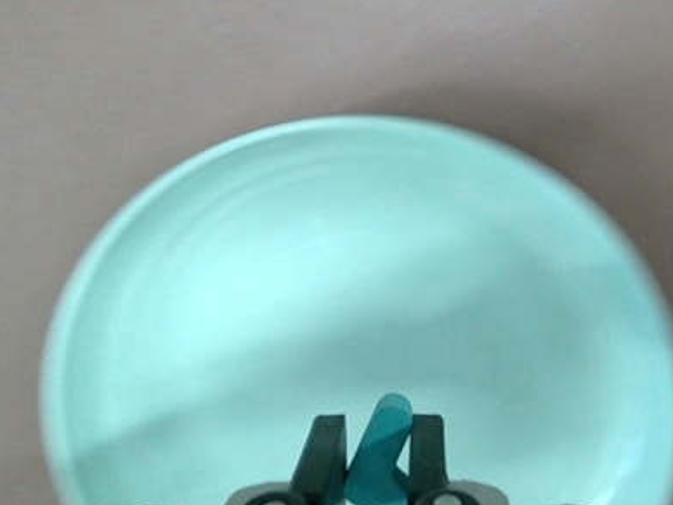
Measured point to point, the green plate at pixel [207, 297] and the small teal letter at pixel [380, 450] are 9 centimetres apart.
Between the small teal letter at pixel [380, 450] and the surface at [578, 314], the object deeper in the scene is the surface at [578, 314].
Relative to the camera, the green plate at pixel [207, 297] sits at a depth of 22 centimetres.
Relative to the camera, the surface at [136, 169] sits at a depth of 22 centimetres.
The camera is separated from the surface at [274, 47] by 21 centimetres.
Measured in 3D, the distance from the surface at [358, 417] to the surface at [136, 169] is 11 centimetres.
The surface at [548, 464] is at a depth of 22 centimetres.
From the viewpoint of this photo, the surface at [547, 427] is 22 centimetres away.
